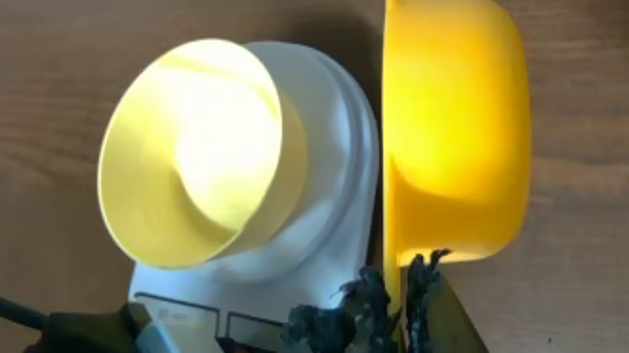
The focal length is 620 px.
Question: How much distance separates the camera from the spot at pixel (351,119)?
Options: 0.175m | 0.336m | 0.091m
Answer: 0.336m

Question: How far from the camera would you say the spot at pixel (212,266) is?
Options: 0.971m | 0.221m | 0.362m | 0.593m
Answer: 0.362m

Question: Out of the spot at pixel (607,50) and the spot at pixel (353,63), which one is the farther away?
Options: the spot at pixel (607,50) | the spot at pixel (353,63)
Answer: the spot at pixel (353,63)

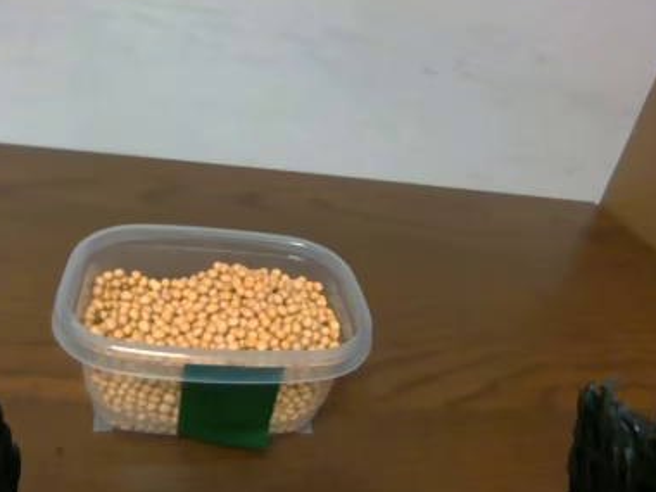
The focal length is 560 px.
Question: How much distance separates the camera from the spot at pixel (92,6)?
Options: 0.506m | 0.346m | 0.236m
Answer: 0.506m

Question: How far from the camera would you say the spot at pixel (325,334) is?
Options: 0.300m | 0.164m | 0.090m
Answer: 0.300m

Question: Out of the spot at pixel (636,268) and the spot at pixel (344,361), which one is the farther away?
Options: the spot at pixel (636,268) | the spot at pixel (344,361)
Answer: the spot at pixel (636,268)

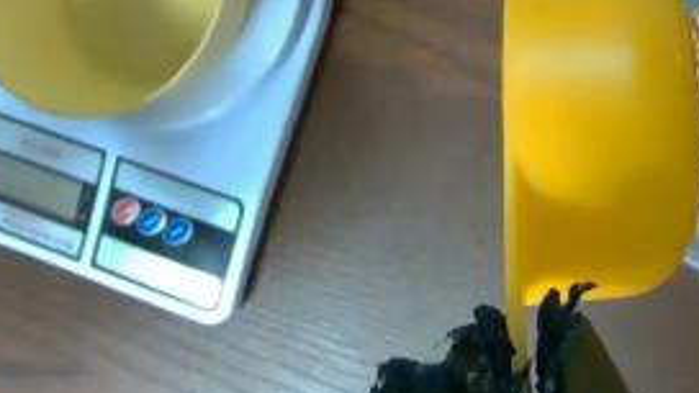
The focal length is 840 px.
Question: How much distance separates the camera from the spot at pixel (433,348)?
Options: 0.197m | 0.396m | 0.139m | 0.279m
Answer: 0.396m

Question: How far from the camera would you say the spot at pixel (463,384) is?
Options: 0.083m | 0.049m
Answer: 0.083m

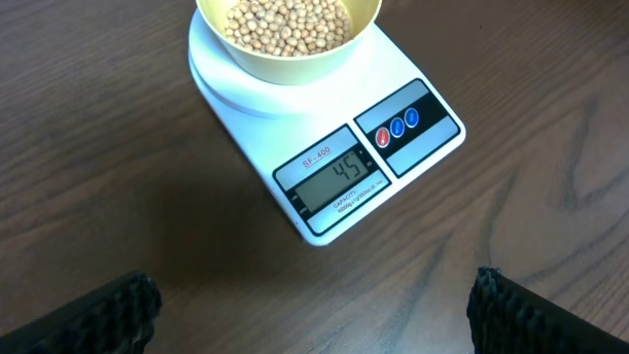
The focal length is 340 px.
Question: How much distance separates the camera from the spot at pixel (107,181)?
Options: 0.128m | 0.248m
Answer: 0.248m

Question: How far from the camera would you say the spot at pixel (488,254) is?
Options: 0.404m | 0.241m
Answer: 0.241m

